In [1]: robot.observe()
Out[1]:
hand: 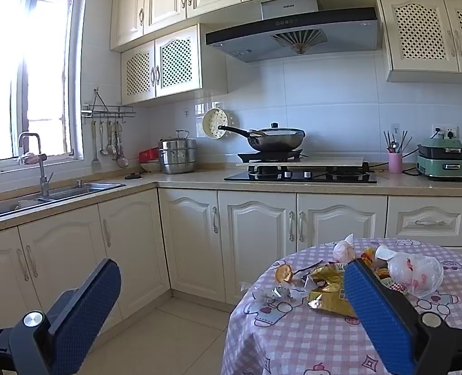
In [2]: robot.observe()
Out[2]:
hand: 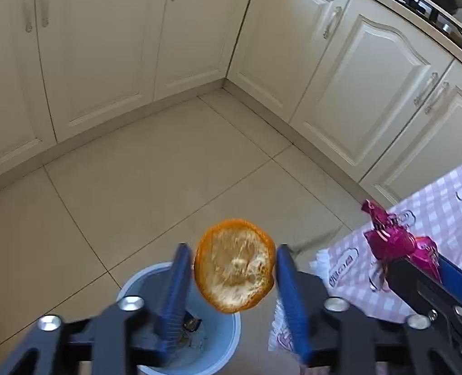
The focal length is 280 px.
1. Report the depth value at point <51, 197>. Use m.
0.81
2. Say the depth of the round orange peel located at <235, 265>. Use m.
0.12
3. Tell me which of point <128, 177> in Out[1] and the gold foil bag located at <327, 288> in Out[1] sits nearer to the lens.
gold foil bag located at <327, 288> in Out[1]
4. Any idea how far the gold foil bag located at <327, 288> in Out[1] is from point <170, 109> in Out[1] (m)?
2.01
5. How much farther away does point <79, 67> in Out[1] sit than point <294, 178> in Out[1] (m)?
0.29
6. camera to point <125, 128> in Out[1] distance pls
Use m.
2.05
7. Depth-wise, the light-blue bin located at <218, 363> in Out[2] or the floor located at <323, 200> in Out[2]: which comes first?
light-blue bin
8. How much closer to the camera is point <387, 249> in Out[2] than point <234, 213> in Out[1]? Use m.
1.27
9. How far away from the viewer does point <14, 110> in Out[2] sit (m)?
0.62
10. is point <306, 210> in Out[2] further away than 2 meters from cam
No
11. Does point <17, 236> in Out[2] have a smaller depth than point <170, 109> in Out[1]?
Yes
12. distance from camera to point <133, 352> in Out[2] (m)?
0.06
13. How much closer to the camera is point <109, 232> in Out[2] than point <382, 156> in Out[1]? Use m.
0.70
